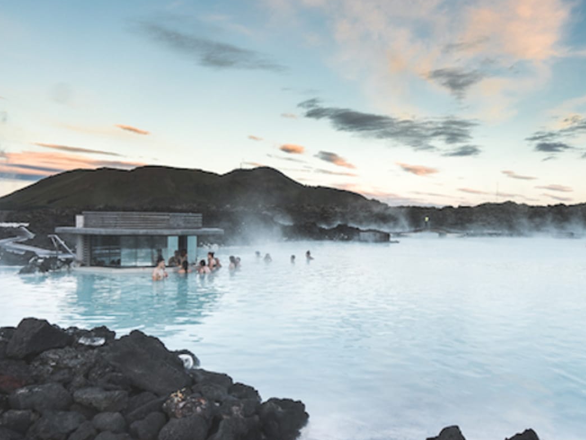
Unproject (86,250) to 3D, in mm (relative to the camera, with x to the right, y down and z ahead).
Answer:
(-11044, 1754, 28318)

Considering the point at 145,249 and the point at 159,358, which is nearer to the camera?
the point at 159,358

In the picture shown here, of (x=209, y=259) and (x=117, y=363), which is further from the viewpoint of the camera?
(x=209, y=259)

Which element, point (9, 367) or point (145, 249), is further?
point (145, 249)

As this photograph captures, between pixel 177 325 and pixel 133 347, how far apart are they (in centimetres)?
942

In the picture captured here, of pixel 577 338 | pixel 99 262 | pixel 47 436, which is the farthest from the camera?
pixel 99 262

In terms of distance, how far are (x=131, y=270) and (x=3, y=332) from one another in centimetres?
2018

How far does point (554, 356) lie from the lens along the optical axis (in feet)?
43.1

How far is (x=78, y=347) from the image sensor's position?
7.05m

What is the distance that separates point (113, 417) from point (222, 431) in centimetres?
119

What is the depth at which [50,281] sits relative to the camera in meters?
24.3

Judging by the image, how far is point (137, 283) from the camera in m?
24.0

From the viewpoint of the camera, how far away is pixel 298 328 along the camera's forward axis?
16.1 metres

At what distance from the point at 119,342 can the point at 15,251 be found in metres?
33.4

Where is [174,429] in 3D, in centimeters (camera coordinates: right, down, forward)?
(-117, 210, 505)

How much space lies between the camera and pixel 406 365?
1227cm

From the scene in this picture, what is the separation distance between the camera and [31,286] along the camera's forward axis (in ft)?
75.4

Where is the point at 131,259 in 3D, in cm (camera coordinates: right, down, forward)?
(-872, 225, 2829)

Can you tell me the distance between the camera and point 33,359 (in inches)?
266

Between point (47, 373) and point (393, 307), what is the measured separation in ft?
50.0

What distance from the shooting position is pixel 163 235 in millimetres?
28745

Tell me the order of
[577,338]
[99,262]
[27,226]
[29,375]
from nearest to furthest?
[29,375], [577,338], [99,262], [27,226]

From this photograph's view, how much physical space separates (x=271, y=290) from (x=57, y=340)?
55.3 ft
